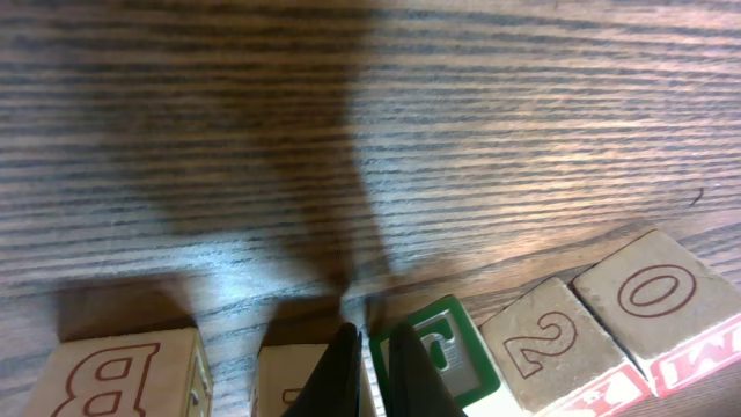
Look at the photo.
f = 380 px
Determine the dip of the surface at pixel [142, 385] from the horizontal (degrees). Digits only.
84
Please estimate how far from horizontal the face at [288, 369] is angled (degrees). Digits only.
85
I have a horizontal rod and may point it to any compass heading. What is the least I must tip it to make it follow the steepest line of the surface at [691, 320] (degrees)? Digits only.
83
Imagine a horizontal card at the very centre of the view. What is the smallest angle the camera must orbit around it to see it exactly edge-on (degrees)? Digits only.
53
